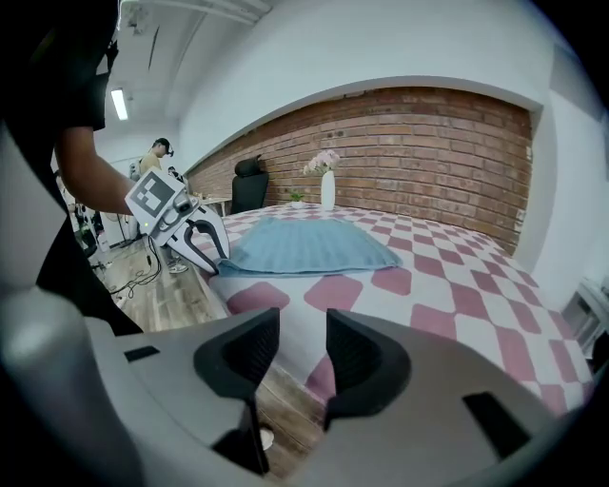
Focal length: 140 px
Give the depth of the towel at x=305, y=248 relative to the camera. Somewhere near 31.6 cm.
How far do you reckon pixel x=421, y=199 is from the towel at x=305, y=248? ~68.2 cm
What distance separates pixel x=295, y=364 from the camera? About 10.5 cm.
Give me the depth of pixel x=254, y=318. Around 9.0 cm.
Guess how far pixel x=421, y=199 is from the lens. About 59.3 cm from the camera.
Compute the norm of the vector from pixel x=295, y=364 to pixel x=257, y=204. My estimate is 117.8 cm.
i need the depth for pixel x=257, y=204 It's about 113.6 cm away.
